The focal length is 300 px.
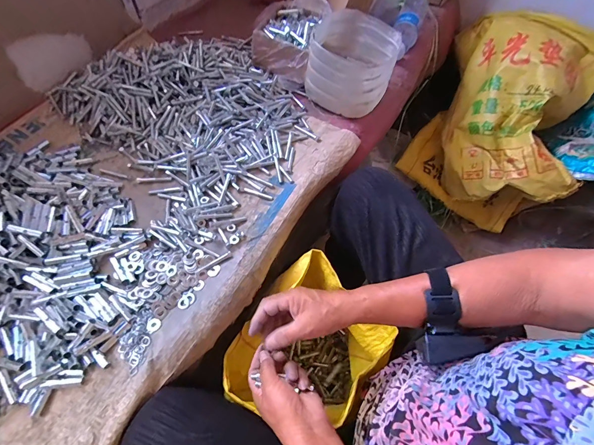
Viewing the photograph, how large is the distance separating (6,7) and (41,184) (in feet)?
0.933

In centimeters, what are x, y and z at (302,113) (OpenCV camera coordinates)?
(1.0, -21.7, 60.9)

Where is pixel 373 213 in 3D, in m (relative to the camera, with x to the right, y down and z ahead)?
(0.119, -0.013, 0.475)

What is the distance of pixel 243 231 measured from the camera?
0.470 metres

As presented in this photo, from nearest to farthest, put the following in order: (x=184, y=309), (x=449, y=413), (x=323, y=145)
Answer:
(x=449, y=413)
(x=184, y=309)
(x=323, y=145)

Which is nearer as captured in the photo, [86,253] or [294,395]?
[294,395]

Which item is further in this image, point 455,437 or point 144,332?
point 144,332

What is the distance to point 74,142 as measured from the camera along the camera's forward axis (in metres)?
0.542

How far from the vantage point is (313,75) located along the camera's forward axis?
1.871ft

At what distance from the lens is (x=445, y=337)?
1.152 ft

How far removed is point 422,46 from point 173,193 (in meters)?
0.708

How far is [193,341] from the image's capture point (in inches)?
15.37

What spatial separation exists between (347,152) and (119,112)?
422 millimetres

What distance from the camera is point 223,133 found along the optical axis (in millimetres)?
543

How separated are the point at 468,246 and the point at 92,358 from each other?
3.395 ft

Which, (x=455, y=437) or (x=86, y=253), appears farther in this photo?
(x=86, y=253)

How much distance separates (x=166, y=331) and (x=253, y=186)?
25.7 cm

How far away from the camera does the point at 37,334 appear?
0.371m

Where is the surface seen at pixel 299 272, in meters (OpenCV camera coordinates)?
(0.004, 0.080, 0.482)

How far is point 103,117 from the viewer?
552 mm

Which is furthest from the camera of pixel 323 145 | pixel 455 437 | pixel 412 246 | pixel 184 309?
pixel 323 145

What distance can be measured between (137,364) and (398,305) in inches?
12.95

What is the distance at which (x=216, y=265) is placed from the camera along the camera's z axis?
1.459 feet
